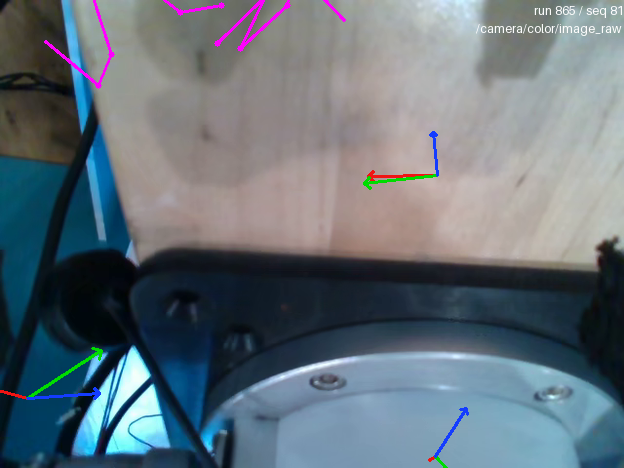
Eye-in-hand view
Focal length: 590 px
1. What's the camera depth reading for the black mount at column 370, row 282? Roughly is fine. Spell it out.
Thirteen centimetres.
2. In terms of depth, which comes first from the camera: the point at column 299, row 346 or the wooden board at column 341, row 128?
The wooden board at column 341, row 128.
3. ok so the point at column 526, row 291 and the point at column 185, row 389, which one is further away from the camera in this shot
The point at column 185, row 389.
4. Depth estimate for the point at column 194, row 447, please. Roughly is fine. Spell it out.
Sixteen centimetres.
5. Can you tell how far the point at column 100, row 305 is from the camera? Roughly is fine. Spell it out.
Fifteen centimetres.
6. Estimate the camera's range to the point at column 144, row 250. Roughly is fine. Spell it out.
Fourteen centimetres.
